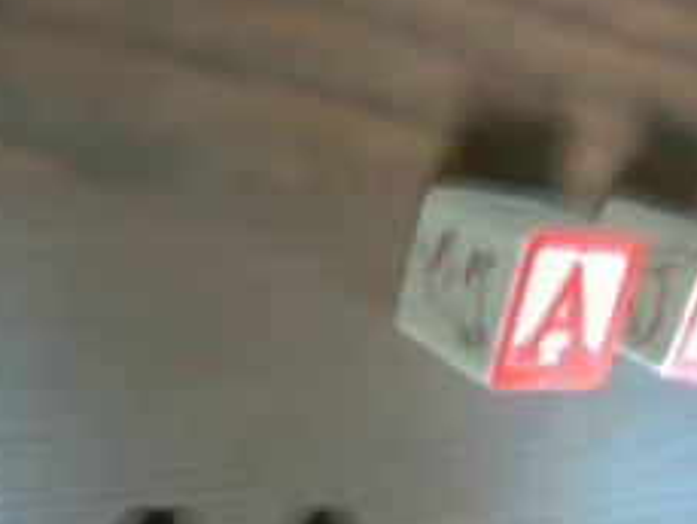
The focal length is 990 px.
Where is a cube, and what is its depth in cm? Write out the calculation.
Pixel: (515, 293)
Edges: (410, 261), (621, 322)
Size in the image = √((621 - 410)² + (322 - 261)²) = 220 px
Physical size ≈ 4.1 cm
Depth = focal length × physical size / size in the image = 990 × 4.1 / 220 = 18.4 cm
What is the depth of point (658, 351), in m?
0.20
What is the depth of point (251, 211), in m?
0.18
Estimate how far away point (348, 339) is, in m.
0.20
